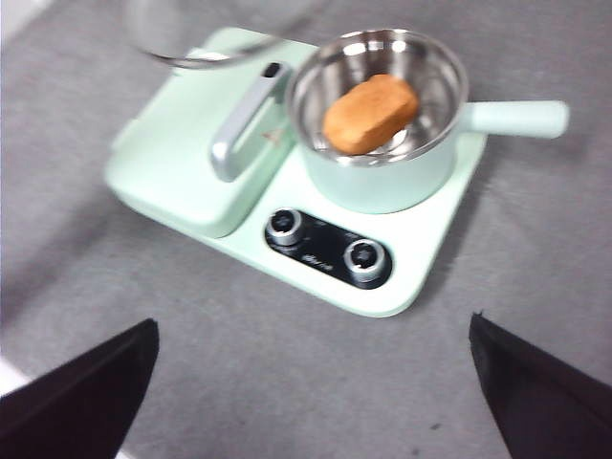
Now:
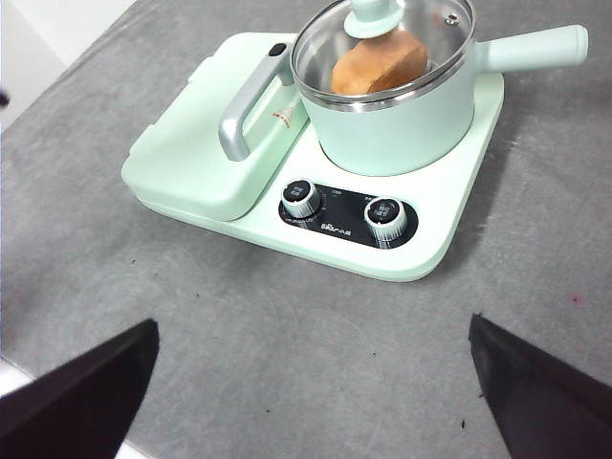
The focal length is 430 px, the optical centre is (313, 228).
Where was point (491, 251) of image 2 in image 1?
[455, 291]
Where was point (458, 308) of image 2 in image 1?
[421, 343]
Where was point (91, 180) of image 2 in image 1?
[65, 157]
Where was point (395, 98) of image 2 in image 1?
[386, 160]
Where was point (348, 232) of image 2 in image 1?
[329, 267]
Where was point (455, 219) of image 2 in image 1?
[428, 267]
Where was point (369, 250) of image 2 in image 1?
[347, 288]
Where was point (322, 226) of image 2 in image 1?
[305, 256]
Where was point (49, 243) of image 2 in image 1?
[21, 224]
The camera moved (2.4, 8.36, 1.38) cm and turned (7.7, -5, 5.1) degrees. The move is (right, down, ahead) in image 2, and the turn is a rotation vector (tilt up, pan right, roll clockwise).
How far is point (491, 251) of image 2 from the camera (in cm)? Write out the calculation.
Match in image 1: (455, 291)
Lens distortion: small
Without the rotation = (455, 291) rotated by (-7.7, 5, -5.1) degrees = (511, 339)
Disparity in y = 339 - 251 = 88 px
Pixels from centre = 339 - 228 = 111 px
Depth = (focal length × move down - pixels from centre × move ahead) / disparity = (430 × 8.36 - 111 × 1.38) / 88 = (3594.8 - 153.18) / 88 = 3441.62 / 88 = 39.1 cm
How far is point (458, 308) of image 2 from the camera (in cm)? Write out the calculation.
Match in image 1: (421, 343)
Lens distortion: small
Without the rotation = (421, 343) rotated by (-7.7, 5, -5.1) degrees = (481, 399)
Disparity in y = 399 - 308 = 91 px
Pixels from centre = 399 - 228 = 171 px
Depth = (focal length × move down - pixels from centre × move ahead) / disparity = (430 × 8.36 - 171 × 1.38) / 91 = (3594.8 - 235.98) / 91 = 3358.82 / 91 = 36.9 cm
